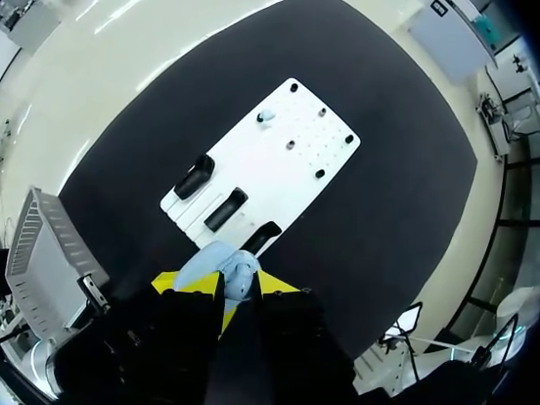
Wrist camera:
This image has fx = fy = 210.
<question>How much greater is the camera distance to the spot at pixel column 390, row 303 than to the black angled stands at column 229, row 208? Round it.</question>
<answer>2 inches.</answer>
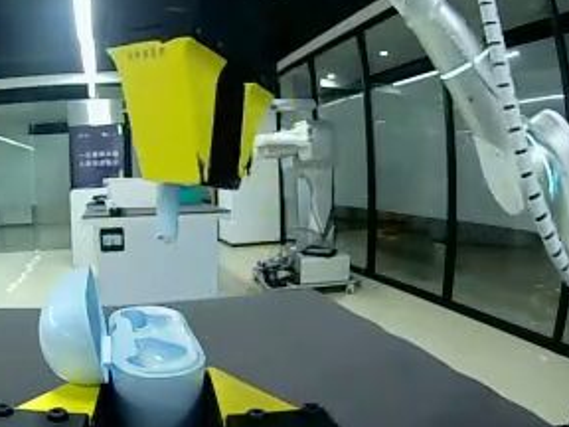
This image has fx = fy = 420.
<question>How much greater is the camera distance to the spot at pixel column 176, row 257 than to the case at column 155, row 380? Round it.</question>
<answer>99 inches.</answer>
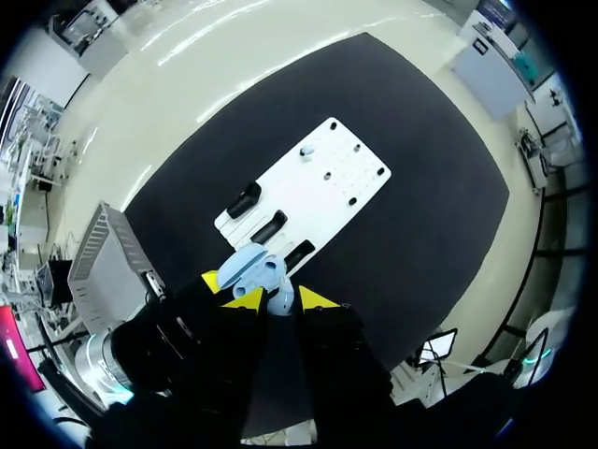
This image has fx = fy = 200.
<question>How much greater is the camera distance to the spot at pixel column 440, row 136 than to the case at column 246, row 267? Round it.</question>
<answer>7 inches.</answer>
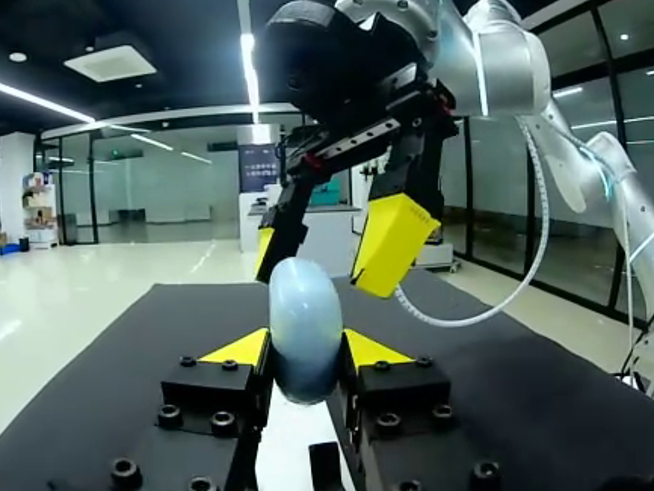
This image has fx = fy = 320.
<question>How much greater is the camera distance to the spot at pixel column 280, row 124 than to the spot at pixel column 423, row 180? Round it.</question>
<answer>190 inches.</answer>
